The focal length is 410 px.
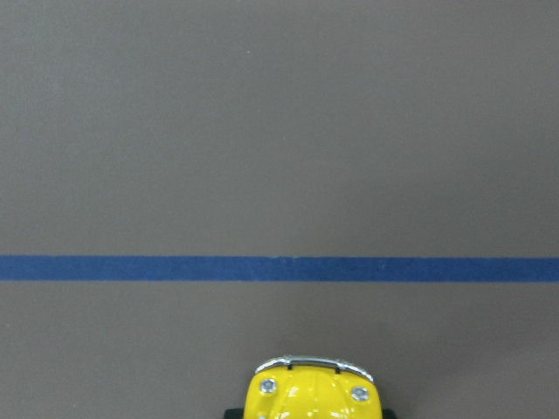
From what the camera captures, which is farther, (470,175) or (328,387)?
(470,175)

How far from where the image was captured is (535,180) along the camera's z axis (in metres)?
0.173

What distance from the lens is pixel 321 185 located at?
0.561 ft

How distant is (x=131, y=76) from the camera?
175 mm

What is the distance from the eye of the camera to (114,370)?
0.161 metres

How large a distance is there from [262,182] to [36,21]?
0.123 meters

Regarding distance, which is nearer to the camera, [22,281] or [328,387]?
[328,387]

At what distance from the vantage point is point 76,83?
0.174 metres

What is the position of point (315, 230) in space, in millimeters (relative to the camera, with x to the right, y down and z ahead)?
(15, 8, 169)

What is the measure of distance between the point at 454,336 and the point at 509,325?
2.4cm

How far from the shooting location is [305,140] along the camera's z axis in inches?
6.81

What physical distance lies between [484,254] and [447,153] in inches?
1.78

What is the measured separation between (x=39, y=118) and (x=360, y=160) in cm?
13.7

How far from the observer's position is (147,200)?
169 mm

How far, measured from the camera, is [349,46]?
178 mm

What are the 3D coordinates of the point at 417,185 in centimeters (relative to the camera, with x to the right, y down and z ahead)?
(5.8, -1.1, 17.2)

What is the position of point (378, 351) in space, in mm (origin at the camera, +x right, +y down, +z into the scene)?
(40, 57, 163)

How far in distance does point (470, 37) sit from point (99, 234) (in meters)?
0.182

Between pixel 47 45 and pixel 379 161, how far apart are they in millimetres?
152

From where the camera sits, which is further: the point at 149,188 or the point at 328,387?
the point at 149,188

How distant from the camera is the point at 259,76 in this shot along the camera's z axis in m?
0.176
